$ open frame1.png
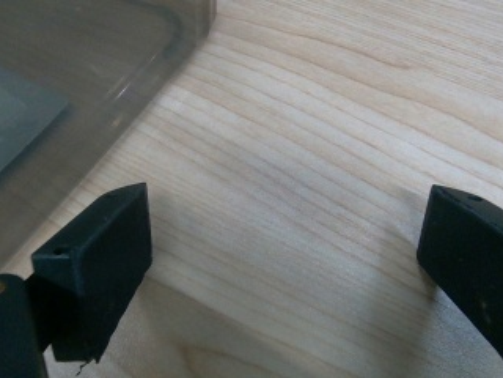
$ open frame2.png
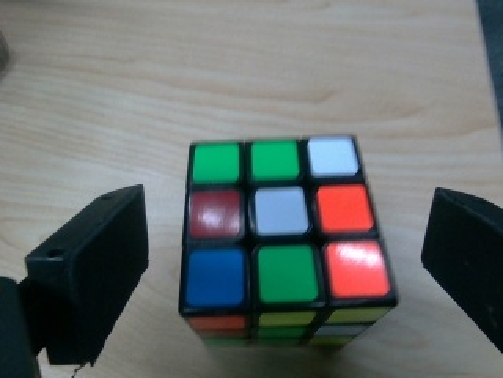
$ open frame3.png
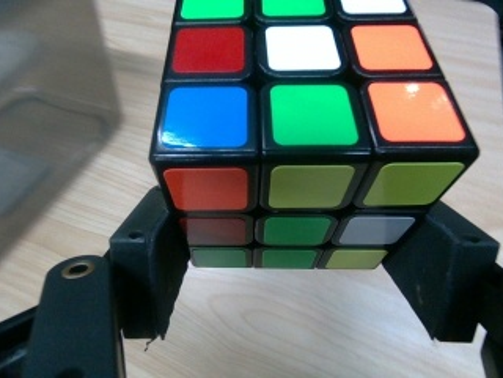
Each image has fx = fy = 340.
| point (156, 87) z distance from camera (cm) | 32.5 |
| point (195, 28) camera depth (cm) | 7.5 |
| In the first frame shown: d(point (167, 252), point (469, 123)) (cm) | 11.4 |
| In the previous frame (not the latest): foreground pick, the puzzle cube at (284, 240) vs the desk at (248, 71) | puzzle cube |
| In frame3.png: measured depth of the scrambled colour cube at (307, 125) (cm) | 6.2 |
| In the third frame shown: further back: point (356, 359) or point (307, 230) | point (356, 359) |
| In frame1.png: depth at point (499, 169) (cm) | 11.4 |
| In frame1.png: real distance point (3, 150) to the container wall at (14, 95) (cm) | 2.6 |
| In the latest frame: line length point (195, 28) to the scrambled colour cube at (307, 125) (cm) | 3.5 |
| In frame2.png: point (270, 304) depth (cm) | 8.5 |
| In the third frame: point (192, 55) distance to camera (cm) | 7.1 |
